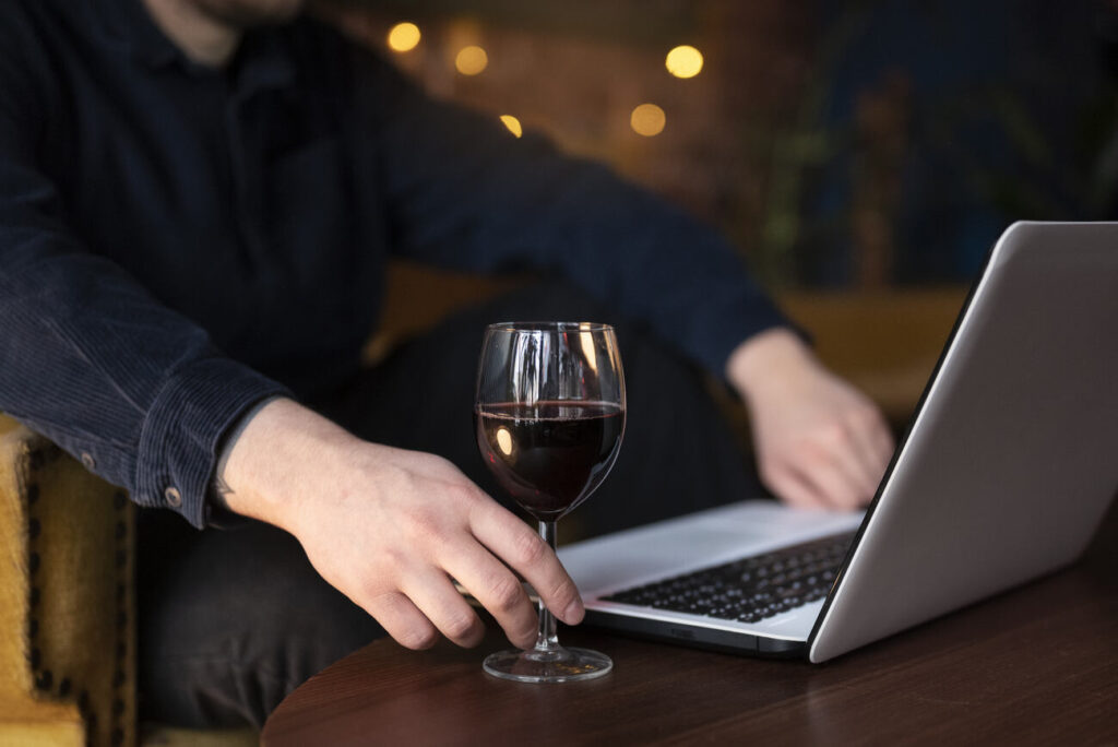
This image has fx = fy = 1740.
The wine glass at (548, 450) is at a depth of 85 centimetres.
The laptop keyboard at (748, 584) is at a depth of 97 centimetres.
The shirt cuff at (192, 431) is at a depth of 91 centimetres.
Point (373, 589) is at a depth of 85 centimetres.
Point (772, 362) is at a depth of 130 centimetres.
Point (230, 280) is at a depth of 130 centimetres.
